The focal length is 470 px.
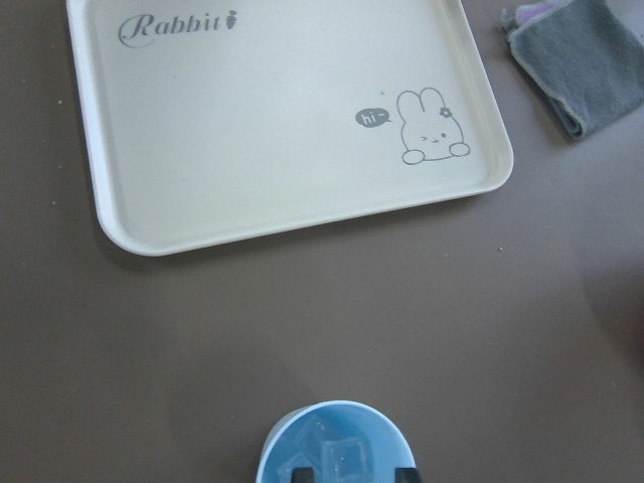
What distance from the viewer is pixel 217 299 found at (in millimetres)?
305

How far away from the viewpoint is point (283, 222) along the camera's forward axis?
32.7 centimetres

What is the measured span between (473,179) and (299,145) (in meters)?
0.14

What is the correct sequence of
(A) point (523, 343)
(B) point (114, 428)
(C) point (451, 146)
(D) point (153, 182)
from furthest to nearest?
(C) point (451, 146)
(A) point (523, 343)
(D) point (153, 182)
(B) point (114, 428)

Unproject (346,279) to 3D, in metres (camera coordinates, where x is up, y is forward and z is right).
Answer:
(-0.025, 0.328, 0.017)

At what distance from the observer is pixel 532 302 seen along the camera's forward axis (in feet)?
1.17

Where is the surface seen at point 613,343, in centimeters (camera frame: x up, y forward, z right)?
(-7.7, 36.2, 22.6)

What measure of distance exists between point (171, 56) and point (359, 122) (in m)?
0.15

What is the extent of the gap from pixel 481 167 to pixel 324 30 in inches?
6.58

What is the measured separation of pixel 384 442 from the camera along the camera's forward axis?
0.799 feet

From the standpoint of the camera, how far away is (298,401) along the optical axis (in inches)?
11.82

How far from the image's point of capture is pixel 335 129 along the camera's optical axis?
1.166 feet

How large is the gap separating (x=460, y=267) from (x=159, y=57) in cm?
26.8

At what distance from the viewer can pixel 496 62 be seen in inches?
16.05

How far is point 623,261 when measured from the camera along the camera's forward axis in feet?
1.26

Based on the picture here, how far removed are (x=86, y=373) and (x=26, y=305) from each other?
5.5 cm

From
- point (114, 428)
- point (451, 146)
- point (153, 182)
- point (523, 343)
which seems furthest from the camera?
point (451, 146)

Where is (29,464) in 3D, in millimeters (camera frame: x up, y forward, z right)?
(-123, 260, -164)

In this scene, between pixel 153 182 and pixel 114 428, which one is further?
pixel 153 182

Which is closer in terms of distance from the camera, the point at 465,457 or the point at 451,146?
the point at 465,457

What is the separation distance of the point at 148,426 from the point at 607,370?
32.9 cm

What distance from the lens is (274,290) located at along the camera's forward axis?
1.033 feet

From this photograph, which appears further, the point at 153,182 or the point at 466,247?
the point at 466,247
